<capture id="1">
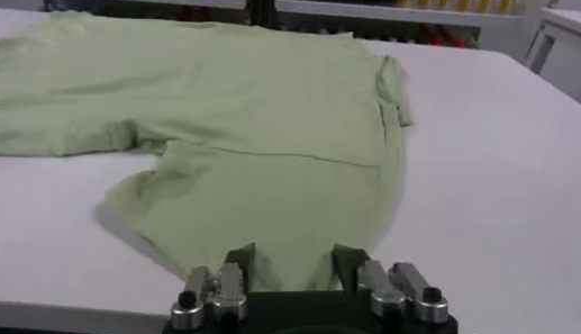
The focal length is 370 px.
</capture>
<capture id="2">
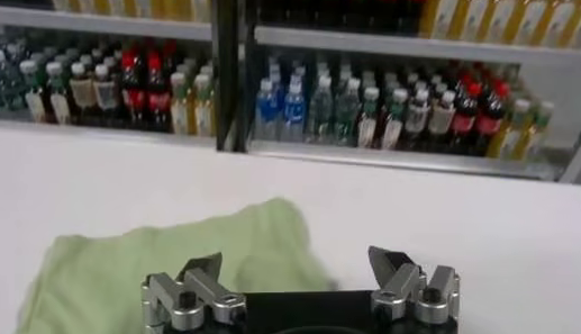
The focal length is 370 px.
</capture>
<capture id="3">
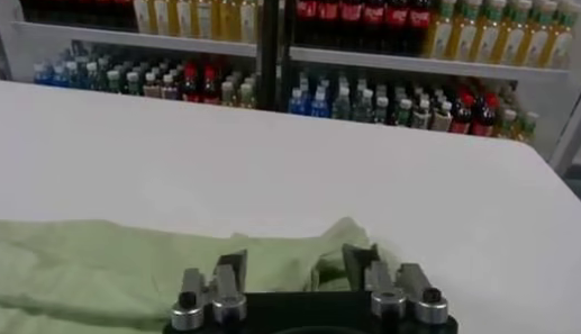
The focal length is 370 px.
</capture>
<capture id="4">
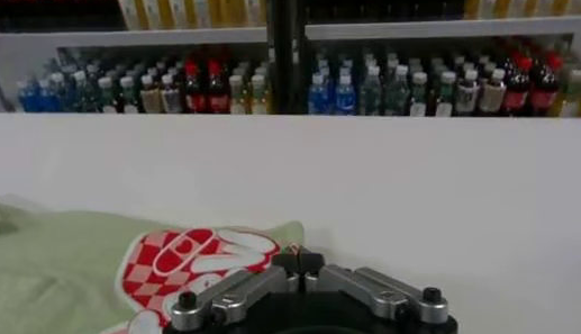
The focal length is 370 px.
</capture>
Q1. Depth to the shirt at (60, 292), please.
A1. 23.0 cm

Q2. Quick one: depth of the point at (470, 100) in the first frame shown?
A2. 52.8 cm

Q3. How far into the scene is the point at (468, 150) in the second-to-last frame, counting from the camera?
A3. 53.7 cm

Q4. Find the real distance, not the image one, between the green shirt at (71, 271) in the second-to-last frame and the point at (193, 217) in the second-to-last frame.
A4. 11.5 cm

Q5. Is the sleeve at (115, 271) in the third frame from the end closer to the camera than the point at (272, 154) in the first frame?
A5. yep

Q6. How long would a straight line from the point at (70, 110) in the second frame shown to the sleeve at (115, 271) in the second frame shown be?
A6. 106.1 cm

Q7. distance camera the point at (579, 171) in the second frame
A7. 94.6 cm

